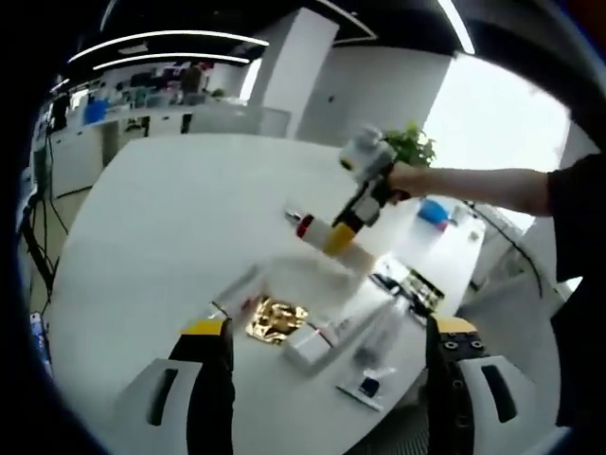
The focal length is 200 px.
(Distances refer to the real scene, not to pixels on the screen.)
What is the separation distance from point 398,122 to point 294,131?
1475 mm

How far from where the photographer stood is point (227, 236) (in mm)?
305

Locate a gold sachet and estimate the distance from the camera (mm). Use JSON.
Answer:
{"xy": [275, 318], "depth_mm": 220}

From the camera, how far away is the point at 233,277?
247 mm

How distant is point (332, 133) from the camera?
112.41 inches

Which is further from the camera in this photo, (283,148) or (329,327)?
(283,148)

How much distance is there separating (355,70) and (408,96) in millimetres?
980

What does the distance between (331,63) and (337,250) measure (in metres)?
3.611

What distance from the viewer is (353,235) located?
27.3 centimetres

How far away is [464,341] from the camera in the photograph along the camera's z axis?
0.068 meters

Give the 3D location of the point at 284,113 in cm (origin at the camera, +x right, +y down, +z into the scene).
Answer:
(-37.7, -118.5, 169.9)

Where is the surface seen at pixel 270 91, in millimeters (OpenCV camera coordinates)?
(-675, -1825, 2044)

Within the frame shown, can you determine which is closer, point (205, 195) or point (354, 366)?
point (354, 366)

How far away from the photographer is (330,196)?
1.854 feet

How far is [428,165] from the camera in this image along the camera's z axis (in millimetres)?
944

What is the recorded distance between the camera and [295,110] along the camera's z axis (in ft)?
8.006

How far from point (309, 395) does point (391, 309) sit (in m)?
0.186

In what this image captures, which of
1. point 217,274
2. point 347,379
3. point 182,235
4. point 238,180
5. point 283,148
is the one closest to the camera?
point 347,379

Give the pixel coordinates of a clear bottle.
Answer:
(238, 282)
